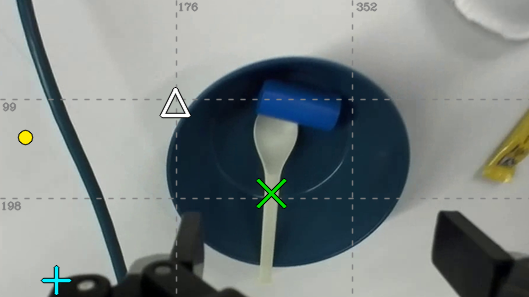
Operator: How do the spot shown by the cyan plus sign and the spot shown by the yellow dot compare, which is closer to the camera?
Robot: The spot shown by the yellow dot is the nearer one.
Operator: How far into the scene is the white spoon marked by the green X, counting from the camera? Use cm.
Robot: 36.6 cm, roughly.
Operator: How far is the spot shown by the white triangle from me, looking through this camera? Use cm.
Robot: That's 34.8 cm.
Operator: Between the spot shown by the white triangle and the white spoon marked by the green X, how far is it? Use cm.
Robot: Straight line: 11.0 cm.
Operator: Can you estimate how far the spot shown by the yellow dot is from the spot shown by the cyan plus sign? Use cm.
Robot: About 17.0 cm, straight-line.
